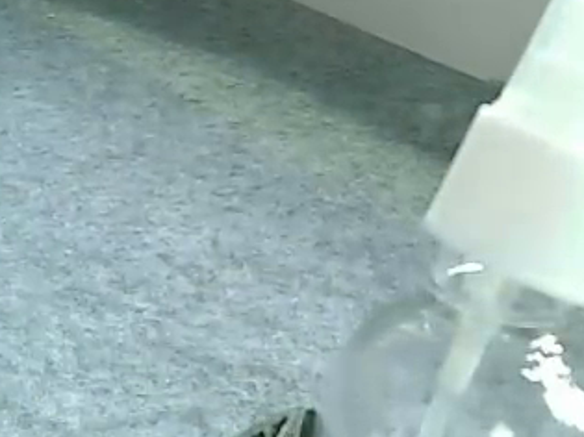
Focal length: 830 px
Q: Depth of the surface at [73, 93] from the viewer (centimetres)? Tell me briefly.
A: About 44.6 cm from the camera.
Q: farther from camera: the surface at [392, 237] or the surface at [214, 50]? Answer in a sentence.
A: My answer is the surface at [214, 50].
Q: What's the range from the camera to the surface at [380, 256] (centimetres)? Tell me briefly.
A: 35.0 cm from the camera.
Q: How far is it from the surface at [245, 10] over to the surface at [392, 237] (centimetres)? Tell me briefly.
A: Somewhere around 25.4 cm.
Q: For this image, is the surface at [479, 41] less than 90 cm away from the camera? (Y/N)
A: Y
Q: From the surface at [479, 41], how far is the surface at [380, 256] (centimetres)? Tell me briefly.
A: 20.5 cm or so.
